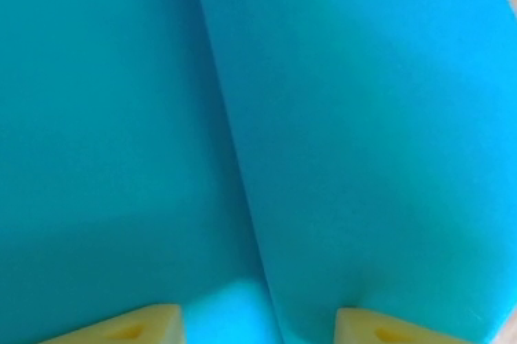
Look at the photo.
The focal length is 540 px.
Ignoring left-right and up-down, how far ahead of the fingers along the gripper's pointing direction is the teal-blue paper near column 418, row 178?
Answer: 0.013 metres.
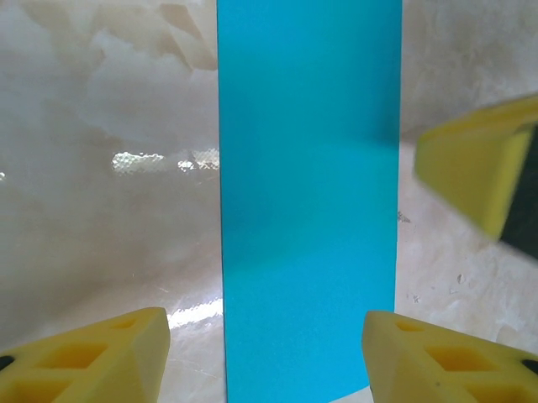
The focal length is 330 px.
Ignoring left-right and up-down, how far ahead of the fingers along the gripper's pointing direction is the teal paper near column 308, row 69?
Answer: 0.076 metres.
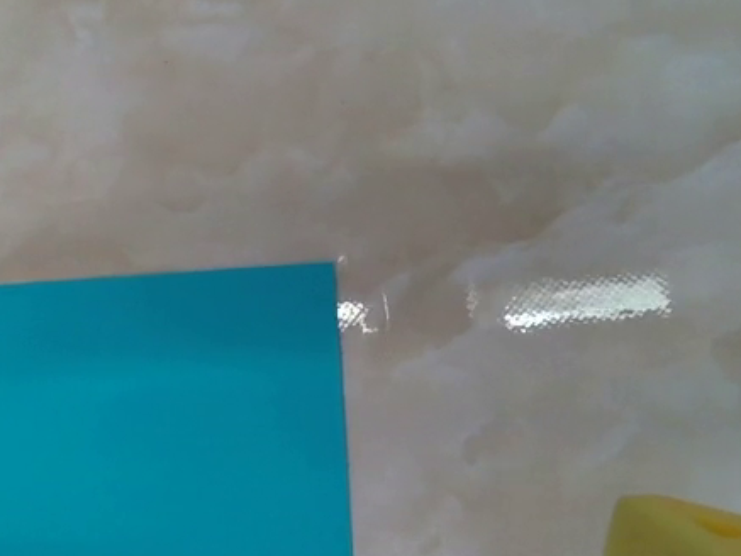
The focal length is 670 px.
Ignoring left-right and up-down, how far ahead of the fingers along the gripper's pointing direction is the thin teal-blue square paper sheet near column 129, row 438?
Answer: 0.055 metres.
